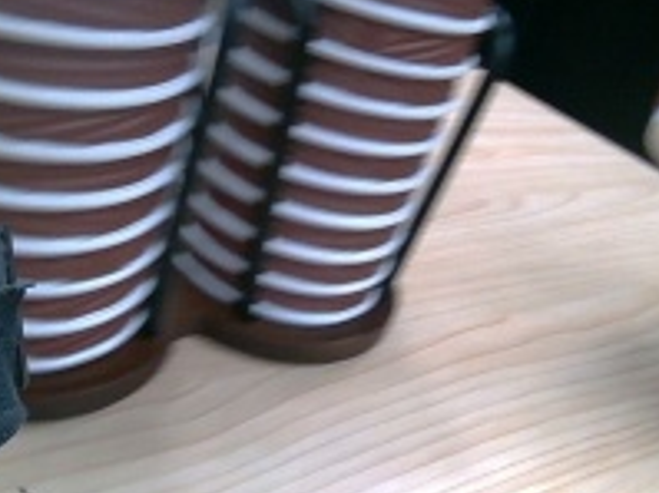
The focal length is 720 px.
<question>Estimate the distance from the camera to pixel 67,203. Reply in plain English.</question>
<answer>The distance between the lens and pixel 67,203 is 0.177 m.</answer>
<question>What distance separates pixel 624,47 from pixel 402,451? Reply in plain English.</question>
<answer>The direct distance between pixel 624,47 and pixel 402,451 works out to 1.159 m.</answer>
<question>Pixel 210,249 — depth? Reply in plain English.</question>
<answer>The image puts pixel 210,249 at a depth of 0.255 m.</answer>
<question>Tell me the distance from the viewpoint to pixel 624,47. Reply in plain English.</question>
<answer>Pixel 624,47 is at a depth of 1.225 m.</answer>
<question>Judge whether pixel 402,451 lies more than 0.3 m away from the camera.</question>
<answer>No</answer>
